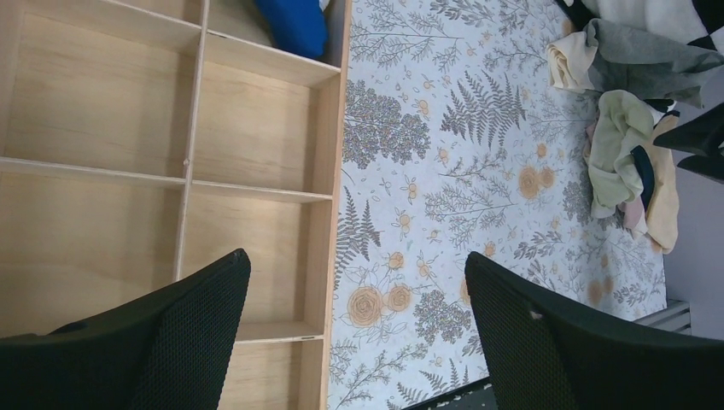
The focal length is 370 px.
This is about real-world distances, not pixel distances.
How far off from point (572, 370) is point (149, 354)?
0.290 ft

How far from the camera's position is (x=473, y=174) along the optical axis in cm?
44.4

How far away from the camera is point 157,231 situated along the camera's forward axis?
276mm

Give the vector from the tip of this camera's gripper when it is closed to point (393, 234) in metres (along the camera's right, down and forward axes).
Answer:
(0.033, 0.008, 0.234)

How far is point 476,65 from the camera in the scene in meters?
0.456

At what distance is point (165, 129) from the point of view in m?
0.282

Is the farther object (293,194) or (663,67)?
(663,67)

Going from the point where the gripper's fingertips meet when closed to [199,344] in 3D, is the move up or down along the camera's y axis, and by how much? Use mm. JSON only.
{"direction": "down", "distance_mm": 19}

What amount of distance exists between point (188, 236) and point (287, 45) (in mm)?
175

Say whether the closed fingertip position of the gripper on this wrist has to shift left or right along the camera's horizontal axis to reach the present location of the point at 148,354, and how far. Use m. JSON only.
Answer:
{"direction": "left", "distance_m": 0.044}

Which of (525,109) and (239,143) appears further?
(525,109)

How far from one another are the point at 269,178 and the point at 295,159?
30mm

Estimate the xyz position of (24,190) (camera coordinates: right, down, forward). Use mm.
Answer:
(-225, -13, 240)

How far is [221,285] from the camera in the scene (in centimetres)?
11.7

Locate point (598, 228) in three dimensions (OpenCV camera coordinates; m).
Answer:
(0.369, 0.031, 0.573)

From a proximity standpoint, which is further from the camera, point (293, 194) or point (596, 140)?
point (596, 140)

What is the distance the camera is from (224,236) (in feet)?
0.980

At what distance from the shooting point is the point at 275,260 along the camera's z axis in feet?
1.042

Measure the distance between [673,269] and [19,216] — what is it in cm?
98.9

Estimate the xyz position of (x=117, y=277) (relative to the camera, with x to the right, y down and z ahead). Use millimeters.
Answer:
(-178, 49, 262)

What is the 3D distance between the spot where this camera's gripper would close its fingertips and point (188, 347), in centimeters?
7.2

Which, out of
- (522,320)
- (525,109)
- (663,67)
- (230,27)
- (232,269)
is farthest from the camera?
(663,67)

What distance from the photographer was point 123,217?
0.872 feet

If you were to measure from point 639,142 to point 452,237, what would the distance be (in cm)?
34.1

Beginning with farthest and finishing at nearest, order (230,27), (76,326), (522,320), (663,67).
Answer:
(663,67) > (230,27) > (522,320) > (76,326)

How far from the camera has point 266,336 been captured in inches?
10.76
